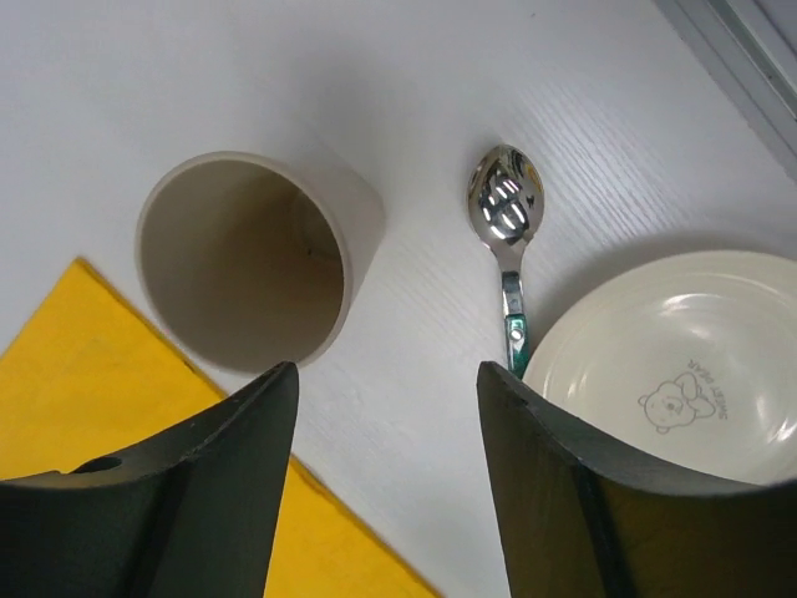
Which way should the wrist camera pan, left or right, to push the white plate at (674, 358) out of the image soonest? Left.
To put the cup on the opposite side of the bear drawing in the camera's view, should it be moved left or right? Right.
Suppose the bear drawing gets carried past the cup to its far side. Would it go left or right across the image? Left.
